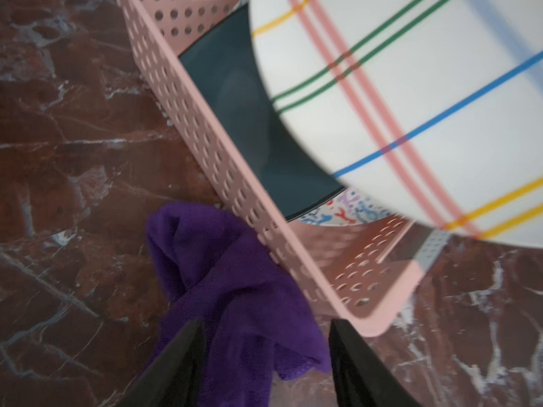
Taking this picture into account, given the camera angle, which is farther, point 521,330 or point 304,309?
point 521,330

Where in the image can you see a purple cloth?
(223,274)

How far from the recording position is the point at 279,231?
12.5cm

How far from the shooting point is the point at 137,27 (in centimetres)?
15.5

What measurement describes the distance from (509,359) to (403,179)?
0.974 feet

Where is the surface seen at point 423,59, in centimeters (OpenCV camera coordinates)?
(7.2, -6.4, 10.9)

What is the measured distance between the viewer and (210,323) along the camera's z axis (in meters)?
0.15

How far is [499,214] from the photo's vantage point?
0.333 feet

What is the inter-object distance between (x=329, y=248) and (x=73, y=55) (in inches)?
11.45

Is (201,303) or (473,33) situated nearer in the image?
(473,33)

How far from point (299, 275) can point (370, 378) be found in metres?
0.08

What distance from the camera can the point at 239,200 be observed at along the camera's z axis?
0.513 ft

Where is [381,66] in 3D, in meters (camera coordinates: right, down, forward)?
(0.055, -0.064, 0.114)

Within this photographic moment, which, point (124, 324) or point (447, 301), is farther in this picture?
point (447, 301)

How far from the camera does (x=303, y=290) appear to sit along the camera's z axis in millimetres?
146

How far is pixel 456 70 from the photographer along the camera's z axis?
106 mm

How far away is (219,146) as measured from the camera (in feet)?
0.44

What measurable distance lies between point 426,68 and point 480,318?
0.937 ft
